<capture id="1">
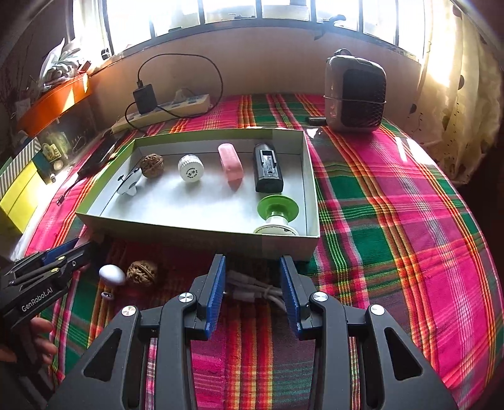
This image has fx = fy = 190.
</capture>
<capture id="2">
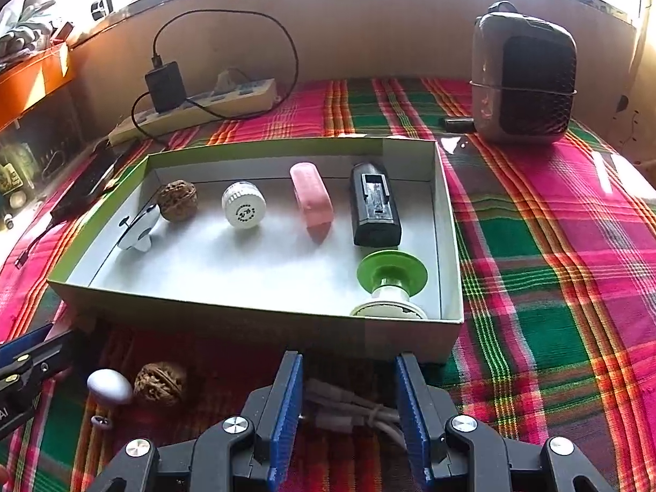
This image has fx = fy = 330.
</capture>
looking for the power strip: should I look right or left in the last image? left
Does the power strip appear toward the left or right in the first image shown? left
